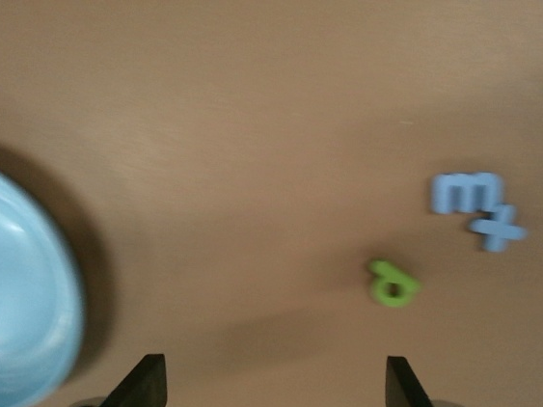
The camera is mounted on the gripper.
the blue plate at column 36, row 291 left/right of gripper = left
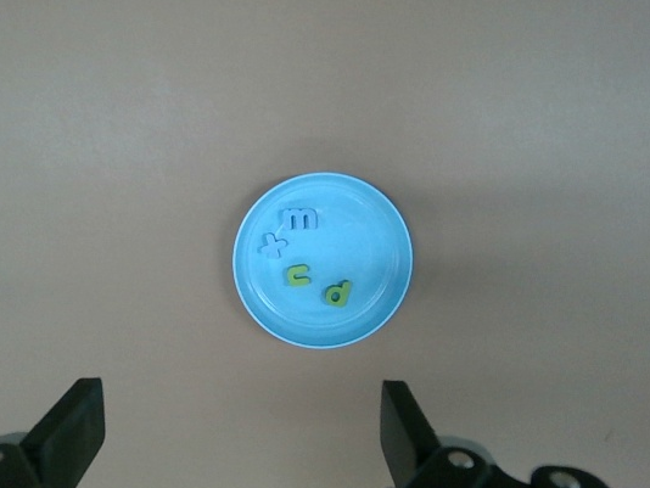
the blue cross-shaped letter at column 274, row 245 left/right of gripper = right
